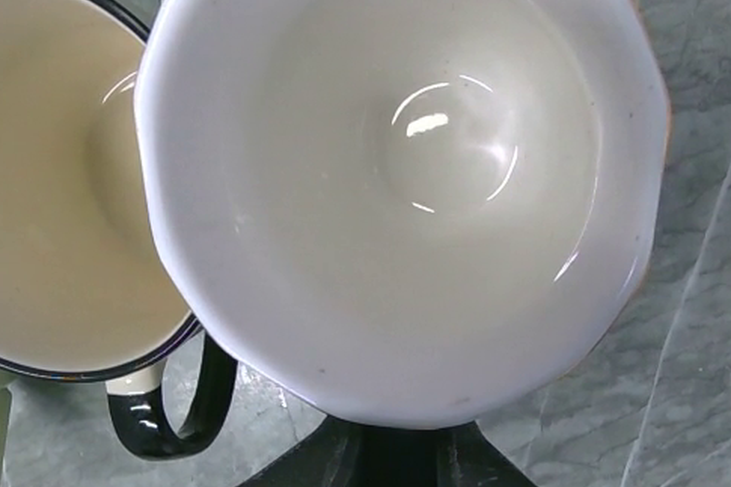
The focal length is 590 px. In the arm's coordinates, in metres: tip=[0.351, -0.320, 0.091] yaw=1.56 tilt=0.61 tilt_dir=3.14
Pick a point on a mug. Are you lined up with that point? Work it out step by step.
Mug: at (409, 187)
Going straight down, the gripper lands at: (411, 396)
Gap right in the image ≈ 0.001 m
Gap up in the image ≈ 0.052 m
Image right, in the arm's axes = (cos(yaw), sin(yaw)) = (cos(1.56), sin(1.56)) = (0.011, 1.000)
Image up, in the arm's axes = (-sin(yaw), cos(yaw)) = (-1.000, 0.011)
Move = gap right × image right + gap up × image up = 0.001 × (0.011, 1.000) + 0.052 × (-1.000, 0.011) = (-0.052, 0.002) m
Target = tip + move = (0.351, -0.320) + (-0.052, 0.002) = (0.299, -0.318) m
Distance to move = √((-0.052)² + 0.002²) = 0.052 m
Lined up (within 0.02 m)? 0.052 ≥ 0.02, so no
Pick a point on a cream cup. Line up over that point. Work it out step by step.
Cream cup: at (45, 187)
Going straight down, the gripper lands at: (411, 396)
Gap right in the image ≈ -0.112 m
Gap up in the image ≈ 0.049 m
Image right, in the arm's axes = (cos(yaw), sin(yaw)) = (cos(1.56), sin(1.56)) = (0.011, 1.000)
Image up, in the arm's axes = (-sin(yaw), cos(yaw)) = (-1.000, 0.011)
Move = gap right × image right + gap up × image up = -0.112 × (0.011, 1.000) + 0.049 × (-1.000, 0.011) = (-0.050, -0.111) m
Target = tip + move = (0.351, -0.320) + (-0.050, -0.111) = (0.301, -0.431) m
Distance to move = √((-0.050)² + (-0.111)²) = 0.122 m
Lined up before moving (within 0.02 m)? 0.122 ≥ 0.02, so no
